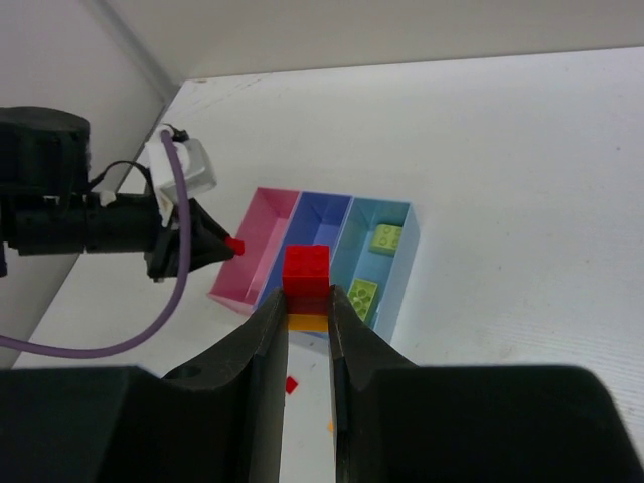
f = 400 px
What depth would a depth sensor at the camera report for the spot at pixel <467, 82> in centimetres? Format: JSON
Answer:
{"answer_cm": 60}
What depth would a depth sensor at the camera report for the spot at pixel <264, 335> in centimetres? Format: JSON
Answer:
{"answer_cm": 10}
What depth would a depth sensor at the camera report for the spot at pixel <587, 232> in centimetres? Format: JSON
Answer:
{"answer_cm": 44}
What depth would a depth sensor at the camera report for the spot at pixel <528, 299> in centimetres? Format: JSON
Answer:
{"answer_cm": 43}
